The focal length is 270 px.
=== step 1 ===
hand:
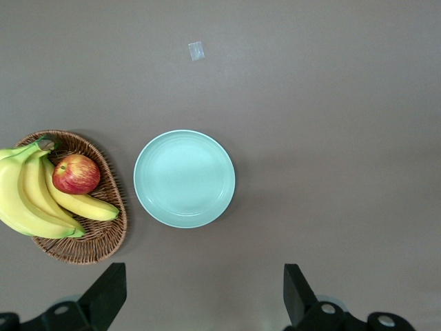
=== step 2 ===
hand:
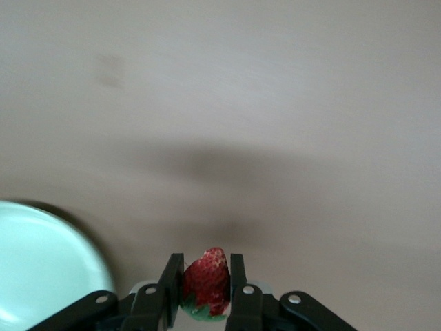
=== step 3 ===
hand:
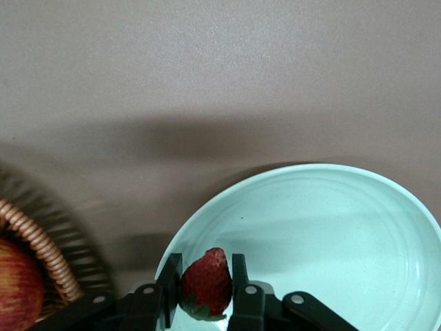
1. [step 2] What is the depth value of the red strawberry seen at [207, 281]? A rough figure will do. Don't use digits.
Fourteen centimetres.
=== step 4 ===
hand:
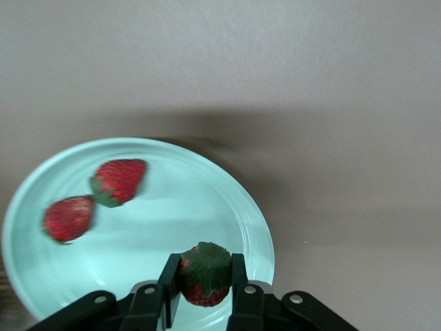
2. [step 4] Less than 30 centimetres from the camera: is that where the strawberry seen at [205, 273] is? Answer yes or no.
Yes.
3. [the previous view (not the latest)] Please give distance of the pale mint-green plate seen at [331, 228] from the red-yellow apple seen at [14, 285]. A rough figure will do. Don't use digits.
Nineteen centimetres.
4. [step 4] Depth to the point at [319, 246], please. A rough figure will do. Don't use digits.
Twenty-two centimetres.
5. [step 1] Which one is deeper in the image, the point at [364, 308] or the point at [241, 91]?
The point at [364, 308].
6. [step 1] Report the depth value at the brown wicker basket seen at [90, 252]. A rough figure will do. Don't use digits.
Fifty-six centimetres.
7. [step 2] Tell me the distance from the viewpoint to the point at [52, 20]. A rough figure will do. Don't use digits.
Twenty-five centimetres.
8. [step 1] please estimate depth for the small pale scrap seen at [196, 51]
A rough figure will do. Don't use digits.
Forty-nine centimetres.
